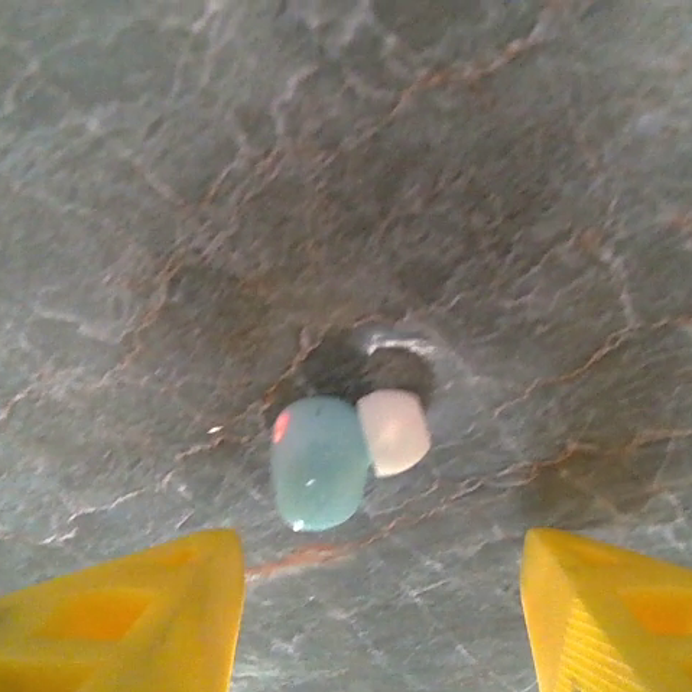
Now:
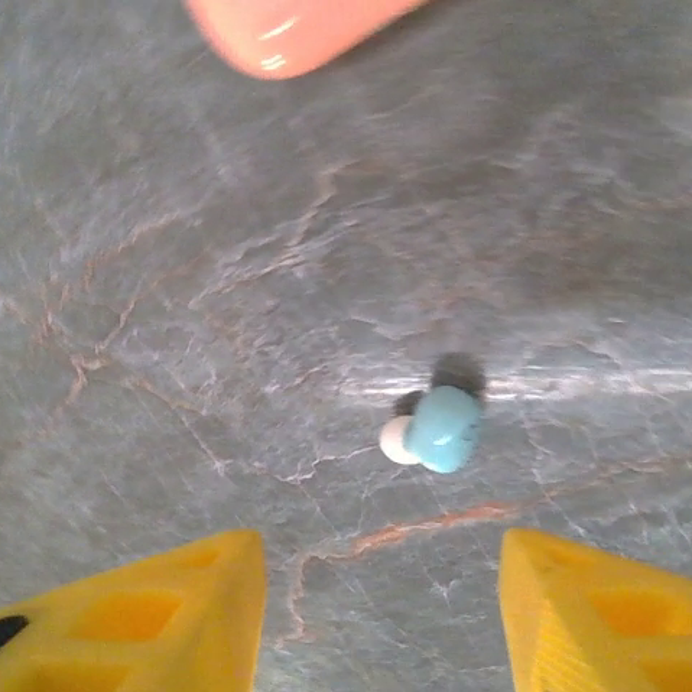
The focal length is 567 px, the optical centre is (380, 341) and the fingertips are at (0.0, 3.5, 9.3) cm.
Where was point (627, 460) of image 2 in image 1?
[481, 473]
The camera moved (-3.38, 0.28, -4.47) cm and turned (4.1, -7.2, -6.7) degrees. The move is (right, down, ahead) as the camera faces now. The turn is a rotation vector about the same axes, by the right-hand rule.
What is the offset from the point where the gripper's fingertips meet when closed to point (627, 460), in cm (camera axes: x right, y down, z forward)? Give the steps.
Same point in image 1: (481, 473)
Lens distortion: small
Corrected for the turn = (481, 473) rotated by (-4.1, 7.2, 6.7) degrees = (540, 537)
Parallax in x = 540 - 627 = -87 px
Pixels from centre = 540 - 380 = 160 px
Depth = (focal length * move right - pixels from centre * move ahead) / parallax = (567 * (-3.38) - 160 * (-4.47)) / (-87) = (-1916.46 - (-715.2)) / (-87) = -1201.26 / (-87) = 13.8 cm
Right of the camera = (x - centre x) * depth / focal length = (627 - 380) * 13.8 / 567 = 6.0 cm
Down from the camera = (y - centre y) * depth / focal length = (460 - 341) * 13.8 / 567 = 2.9 cm
Offset = (right, down, depth) - fingertips = (6.0, 2.9, 13.8) - (0.0, 3.5, 9.3) = (6.0, -0.6, 4.5) cm
Between the fingers? no
